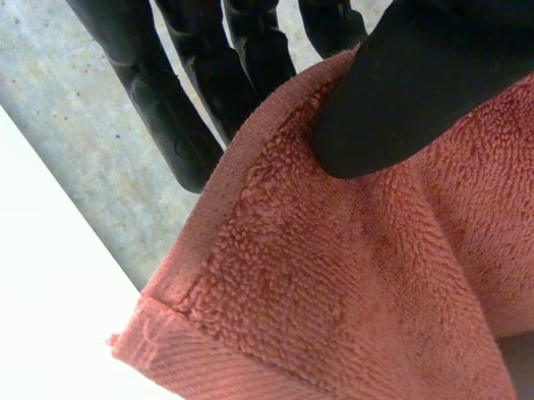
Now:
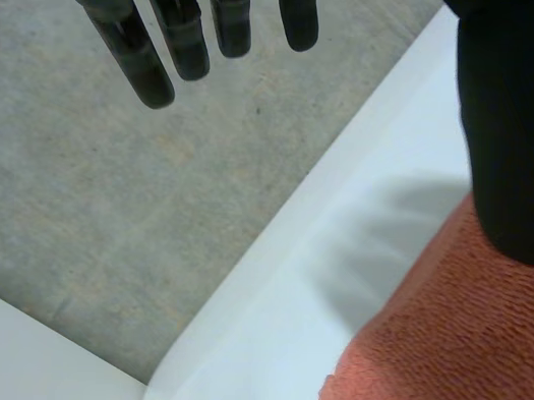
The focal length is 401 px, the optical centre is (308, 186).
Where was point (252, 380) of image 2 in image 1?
out of view
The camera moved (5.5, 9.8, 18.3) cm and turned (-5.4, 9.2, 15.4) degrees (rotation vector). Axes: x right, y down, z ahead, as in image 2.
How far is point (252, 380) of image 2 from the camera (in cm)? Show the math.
In image 1: out of view, so can't triangulate
Depth by eye ≈ 26.2 cm
